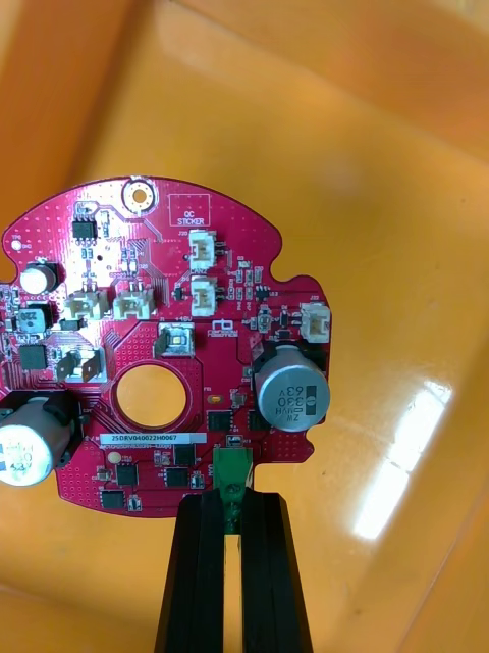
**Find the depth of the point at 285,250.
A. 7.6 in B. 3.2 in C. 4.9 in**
A.

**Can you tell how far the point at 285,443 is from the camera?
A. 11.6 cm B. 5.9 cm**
A.

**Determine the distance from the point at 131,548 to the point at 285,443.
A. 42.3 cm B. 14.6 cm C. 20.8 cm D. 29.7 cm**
B.

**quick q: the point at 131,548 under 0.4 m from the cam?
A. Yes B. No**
A.

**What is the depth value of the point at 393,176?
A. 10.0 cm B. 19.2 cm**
B.

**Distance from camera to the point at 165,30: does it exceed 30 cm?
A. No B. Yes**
A.

